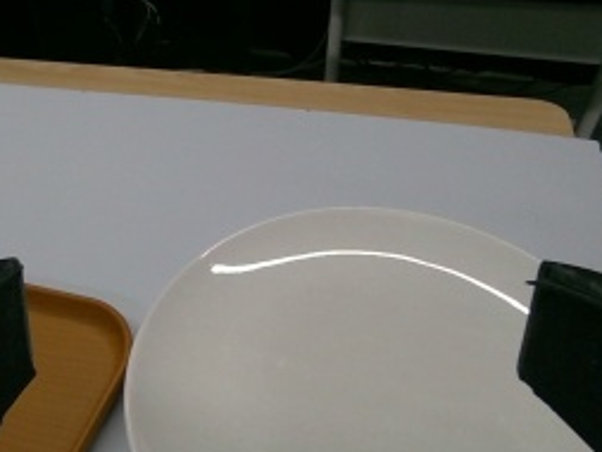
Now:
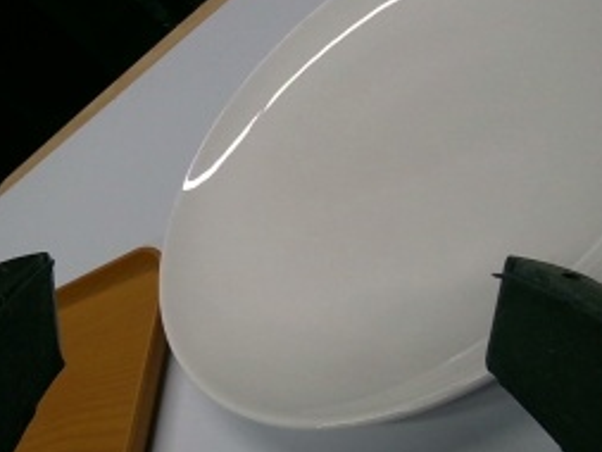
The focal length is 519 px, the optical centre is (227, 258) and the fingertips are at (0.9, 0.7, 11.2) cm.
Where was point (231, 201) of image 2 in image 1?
[242, 308]
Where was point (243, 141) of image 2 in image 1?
[283, 265]
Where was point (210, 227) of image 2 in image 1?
[209, 321]
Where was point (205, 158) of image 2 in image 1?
[232, 249]
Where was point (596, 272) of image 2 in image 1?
out of view
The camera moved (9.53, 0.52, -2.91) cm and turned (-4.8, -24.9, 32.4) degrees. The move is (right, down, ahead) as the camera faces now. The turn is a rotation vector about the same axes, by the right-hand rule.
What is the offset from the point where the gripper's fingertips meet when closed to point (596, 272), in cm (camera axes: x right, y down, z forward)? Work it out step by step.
Match in image 1: out of view, so can't triangulate
Estimated depth: about 10.9 cm
Right of the camera = (x - centre x) * depth / focal length = (596 - 227) * 10.9 / 519 = 7.7 cm
Down from the camera = (y - centre y) * depth / focal length = (272 - 258) * 10.9 / 519 = 0.3 cm
From the fingertips = (right, down, depth) - fingertips = (7.7, 0.3, 10.9) - (0.9, 0.7, 11.2) = (6.8, -0.4, -0.3) cm
Would the fingertips close on that exact spot? no
